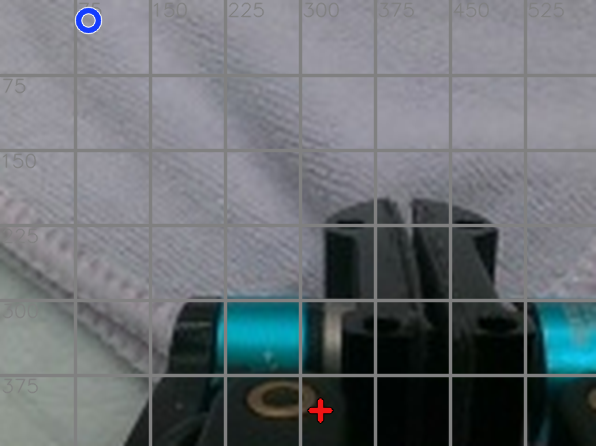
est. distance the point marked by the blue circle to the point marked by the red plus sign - 4.0 inches
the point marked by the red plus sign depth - 2.7 inches
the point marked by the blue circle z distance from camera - 5.7 inches
